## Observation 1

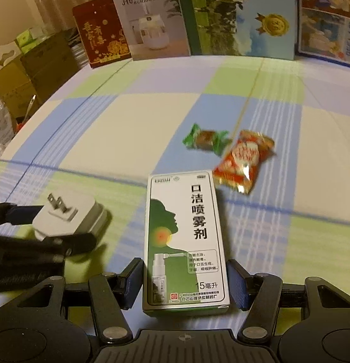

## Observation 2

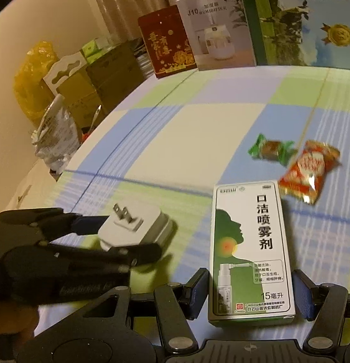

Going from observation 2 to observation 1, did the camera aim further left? No
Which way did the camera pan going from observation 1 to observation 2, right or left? Left
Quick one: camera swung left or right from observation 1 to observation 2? Left
